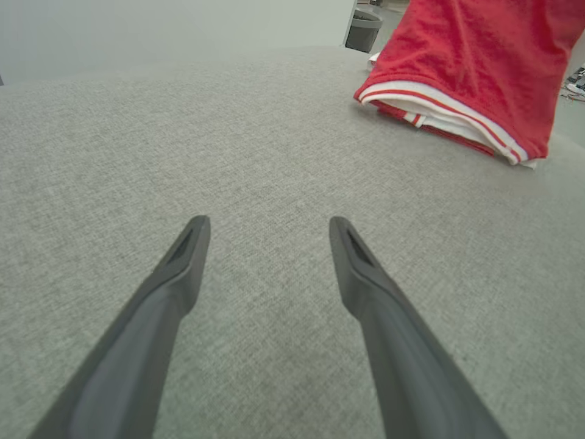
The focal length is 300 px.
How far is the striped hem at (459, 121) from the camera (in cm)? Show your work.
Physical span ~ 14.0 cm
Endpoints: (373, 84), (524, 149)
Span in pixels = sqrt((524 - 373)**2 + (149 - 84)**2) = 164 px
Distance = focal length * physical span / span in pixels = 300 * 14.0 / 164 = 25.6 cm
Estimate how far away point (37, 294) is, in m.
0.103
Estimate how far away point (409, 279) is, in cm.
14.0
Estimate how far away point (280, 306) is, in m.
0.117
